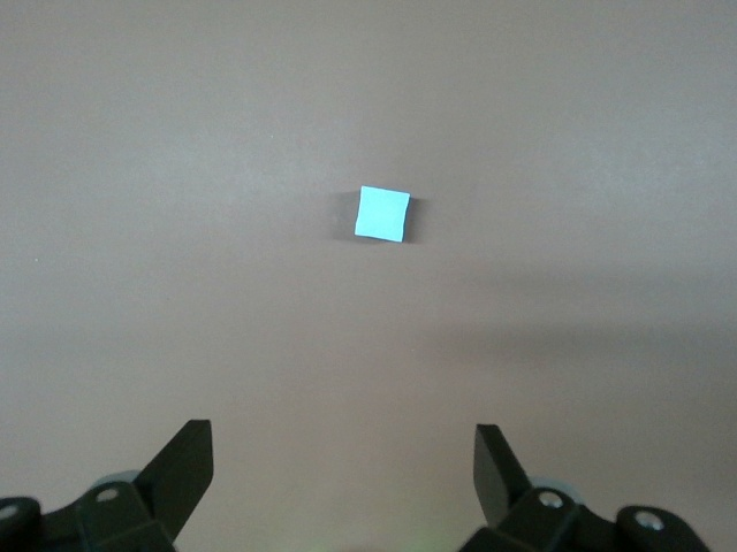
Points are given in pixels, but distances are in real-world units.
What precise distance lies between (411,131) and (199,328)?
1.326ft

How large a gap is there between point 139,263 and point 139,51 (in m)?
0.29

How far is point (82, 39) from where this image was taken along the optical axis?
23.32 inches

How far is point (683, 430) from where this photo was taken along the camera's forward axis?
24.61 inches

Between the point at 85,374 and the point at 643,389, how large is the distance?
80.7 centimetres

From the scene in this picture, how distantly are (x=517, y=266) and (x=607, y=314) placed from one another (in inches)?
5.58

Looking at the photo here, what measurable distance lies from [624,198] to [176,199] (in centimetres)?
60.6

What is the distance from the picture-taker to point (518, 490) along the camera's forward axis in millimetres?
115

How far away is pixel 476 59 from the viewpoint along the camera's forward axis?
573 millimetres

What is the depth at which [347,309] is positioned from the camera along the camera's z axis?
2.055 feet

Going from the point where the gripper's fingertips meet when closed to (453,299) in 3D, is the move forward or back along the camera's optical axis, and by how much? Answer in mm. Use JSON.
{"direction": "forward", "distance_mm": 453}

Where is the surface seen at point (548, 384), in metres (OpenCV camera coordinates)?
(0.249, 0.146, 0.627)

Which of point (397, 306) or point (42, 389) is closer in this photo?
point (397, 306)

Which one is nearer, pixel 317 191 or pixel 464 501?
pixel 317 191

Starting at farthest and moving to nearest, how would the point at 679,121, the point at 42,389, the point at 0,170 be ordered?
the point at 42,389, the point at 0,170, the point at 679,121

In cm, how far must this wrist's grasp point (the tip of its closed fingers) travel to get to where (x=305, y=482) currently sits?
56.3

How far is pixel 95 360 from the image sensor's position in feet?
2.15

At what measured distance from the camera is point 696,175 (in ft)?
1.90

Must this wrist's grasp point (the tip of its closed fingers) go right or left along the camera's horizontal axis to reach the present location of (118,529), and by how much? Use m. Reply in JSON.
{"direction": "left", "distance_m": 0.042}

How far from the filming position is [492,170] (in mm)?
591

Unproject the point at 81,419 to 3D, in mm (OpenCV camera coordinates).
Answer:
(-440, 209, 669)

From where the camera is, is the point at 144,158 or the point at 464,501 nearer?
the point at 144,158

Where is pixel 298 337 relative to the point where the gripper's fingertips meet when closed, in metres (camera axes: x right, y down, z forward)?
(-0.094, 0.018, 0.471)

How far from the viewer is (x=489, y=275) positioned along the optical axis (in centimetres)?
61.0

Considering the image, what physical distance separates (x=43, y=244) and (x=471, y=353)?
63.0cm

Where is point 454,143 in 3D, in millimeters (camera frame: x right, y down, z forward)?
(108, -182, 589)

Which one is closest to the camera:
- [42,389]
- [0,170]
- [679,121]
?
[679,121]
